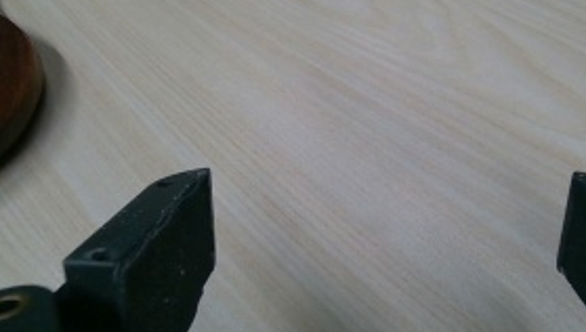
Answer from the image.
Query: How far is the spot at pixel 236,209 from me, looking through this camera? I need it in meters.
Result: 0.146 meters
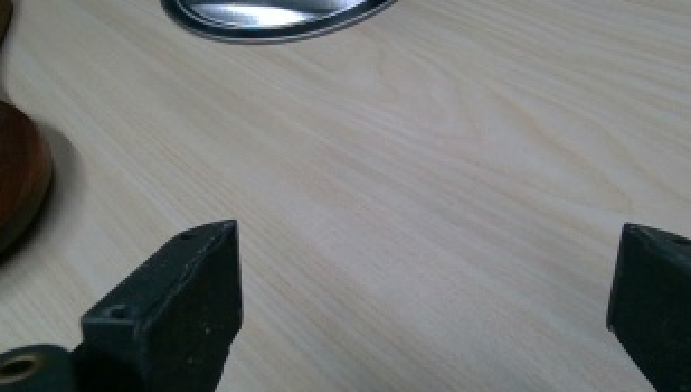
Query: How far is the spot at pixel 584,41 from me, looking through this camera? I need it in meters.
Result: 0.201 meters
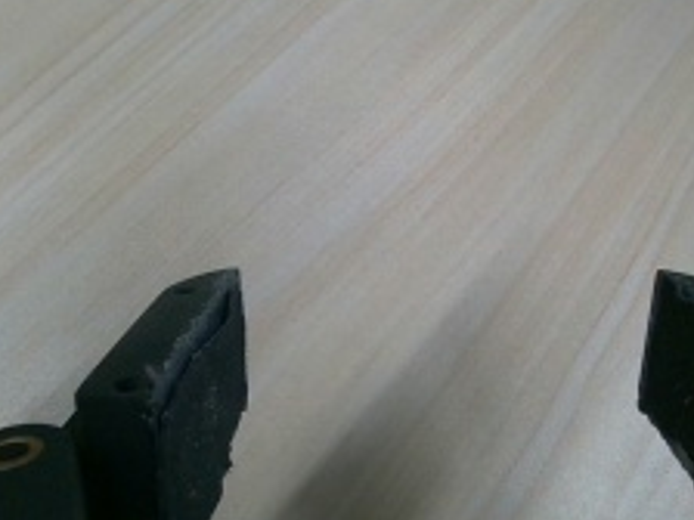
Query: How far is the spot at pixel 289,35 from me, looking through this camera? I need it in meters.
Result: 0.181 meters
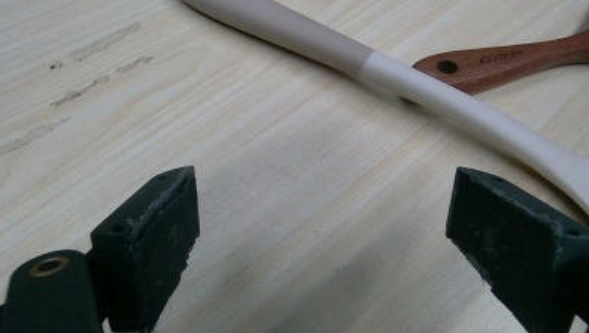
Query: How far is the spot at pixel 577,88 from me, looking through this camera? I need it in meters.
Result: 0.167 meters
